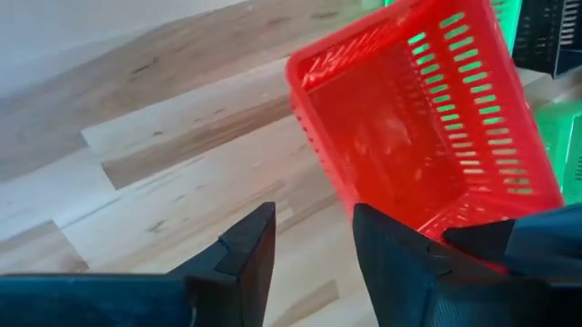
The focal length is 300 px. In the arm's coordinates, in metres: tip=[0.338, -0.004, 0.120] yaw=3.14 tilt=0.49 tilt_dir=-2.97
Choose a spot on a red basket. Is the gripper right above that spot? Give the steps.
Red basket: at (413, 113)
Spot straight below the gripper: (224, 149)
Error right in the image ≈ 0.171 m
Error up in the image ≈ 0.022 m
Image right, in the arm's axes = (cos(yaw), sin(yaw)) = (cos(3.14), sin(3.14)) = (-1.000, 0.002)
Image up, in the arm's axes = (-sin(yaw), cos(yaw)) = (-0.002, -1.000)
Move = error right * image right + error up * image up = 0.171 * (-1.000, 0.002) + 0.022 * (-0.002, -1.000) = (-0.171, -0.022) m
Goal = tip + move = (0.338, -0.004) + (-0.171, -0.022) = (0.167, -0.026) m
Distance to move = sqrt((-0.171)^2 + (-0.022)^2) = 0.172 m
Lined up (within 0.02 m)? 0.172 >= 0.02, so no
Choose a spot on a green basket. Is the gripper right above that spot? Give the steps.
Green basket: at (558, 117)
Spot straight below the gripper: (224, 149)
Error right in the image ≈ 0.416 m
Error up in the image ≈ 0.008 m
Image right, in the arm's axes = (cos(yaw), sin(yaw)) = (cos(3.14), sin(3.14)) = (-1.000, 0.002)
Image up, in the arm's axes = (-sin(yaw), cos(yaw)) = (-0.002, -1.000)
Move = error right * image right + error up * image up = 0.416 * (-1.000, 0.002) + 0.008 * (-0.002, -1.000) = (-0.416, -0.007) m
Goal = tip + move = (0.338, -0.004) + (-0.416, -0.007) = (-0.078, -0.011) m
Distance to move = sqrt((-0.416)^2 + (-0.007)^2) = 0.416 m
Lined up (within 0.02 m)? 0.416 >= 0.02, so no
